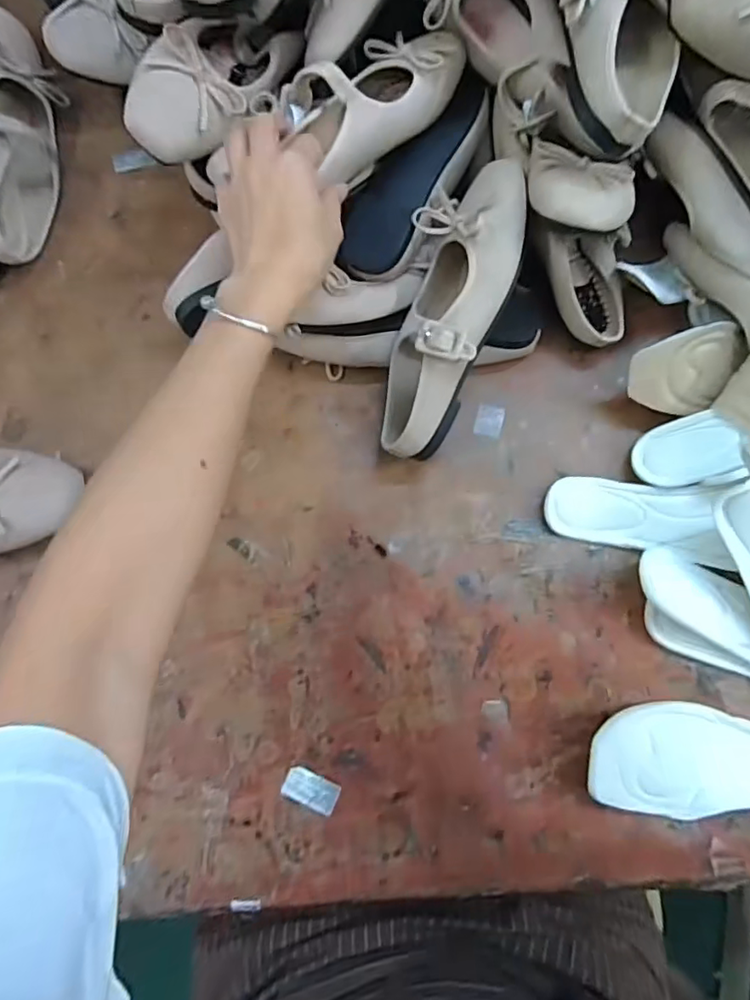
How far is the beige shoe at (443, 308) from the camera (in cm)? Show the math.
Edges: (487, 164), (428, 457)
True span across the line of sight ≈ 23.4 cm
Apparent span = sqrt((487 - 428)^2 + (457 - 164)^2) = 299 px
Focal length ≈ 550 px
Depth = focal length * true span / apparent span = 550 * 23.4 / 299 = 43.0 cm
